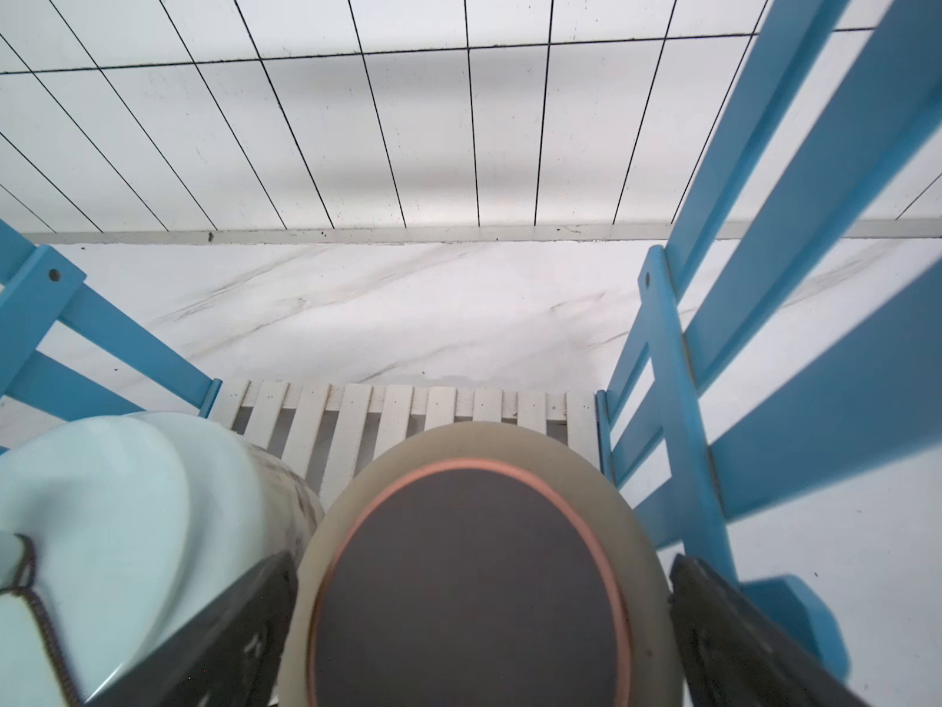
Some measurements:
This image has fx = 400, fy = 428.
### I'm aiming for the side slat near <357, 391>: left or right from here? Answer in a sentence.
The side slat near <357, 391> is positioned to the gripper's left.

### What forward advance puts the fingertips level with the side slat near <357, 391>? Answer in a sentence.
Looking down the gripper's axis, the fingertips are behind the side slat near <357, 391> by 18.2 cm.

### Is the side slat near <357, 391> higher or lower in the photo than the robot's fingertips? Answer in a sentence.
In the photo, the side slat near <357, 391> appears higher than the robot's fingertips.

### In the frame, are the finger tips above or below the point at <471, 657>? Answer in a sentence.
In the frame, the finger tips are above the point at <471, 657>.

